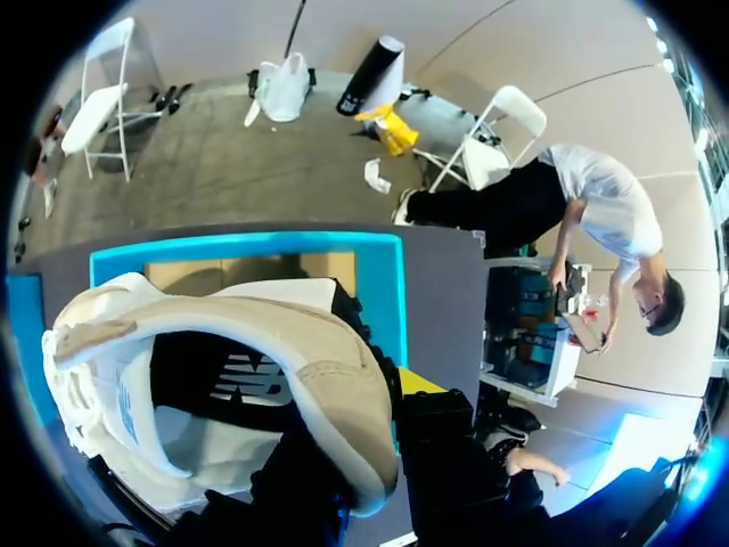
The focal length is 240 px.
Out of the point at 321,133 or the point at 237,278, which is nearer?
the point at 237,278

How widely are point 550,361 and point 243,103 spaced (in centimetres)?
220.5

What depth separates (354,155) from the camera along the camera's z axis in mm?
1192

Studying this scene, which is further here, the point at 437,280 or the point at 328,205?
the point at 328,205

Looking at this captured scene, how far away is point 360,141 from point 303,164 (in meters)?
0.37

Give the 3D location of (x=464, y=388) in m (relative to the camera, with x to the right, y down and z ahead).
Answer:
(0.202, 0.262, 0.517)

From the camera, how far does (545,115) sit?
0.85m

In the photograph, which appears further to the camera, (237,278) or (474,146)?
(474,146)

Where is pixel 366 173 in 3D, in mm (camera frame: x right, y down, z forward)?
(-80, -583, 1222)

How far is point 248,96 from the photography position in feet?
2.95

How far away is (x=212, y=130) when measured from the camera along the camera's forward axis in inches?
32.78

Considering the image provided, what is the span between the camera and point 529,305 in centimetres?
119.9

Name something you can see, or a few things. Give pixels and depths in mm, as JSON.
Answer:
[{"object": "shoebox", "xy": [382, 286], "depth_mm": 302}]

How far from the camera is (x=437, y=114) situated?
1.51 metres

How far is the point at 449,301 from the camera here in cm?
48.7

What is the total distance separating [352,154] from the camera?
3.894ft

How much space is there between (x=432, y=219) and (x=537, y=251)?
1277mm

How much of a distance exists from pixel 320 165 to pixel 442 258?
940mm
